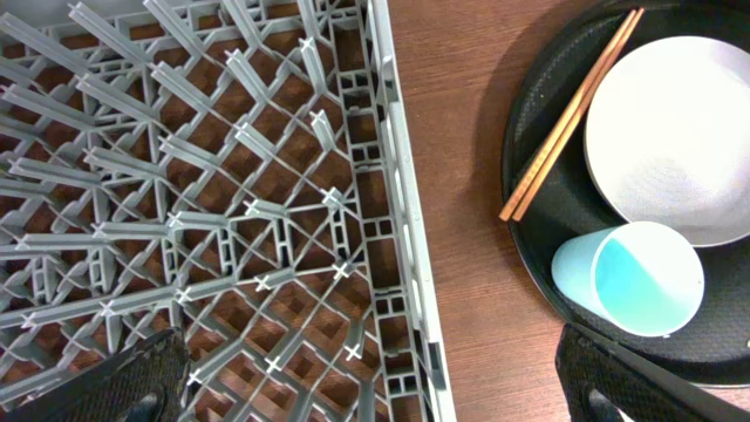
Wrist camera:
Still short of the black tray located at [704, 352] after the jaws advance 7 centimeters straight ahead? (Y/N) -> Y
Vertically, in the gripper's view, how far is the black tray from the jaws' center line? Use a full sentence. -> In the wrist camera image, the vertical offset of the black tray from the gripper's pointing line is 18.9 centimeters down.
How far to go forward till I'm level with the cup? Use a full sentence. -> The approach-axis offset between the TCP and the cup is 18.8 centimeters.
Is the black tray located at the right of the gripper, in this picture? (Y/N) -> Y
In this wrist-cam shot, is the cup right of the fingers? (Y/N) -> Y
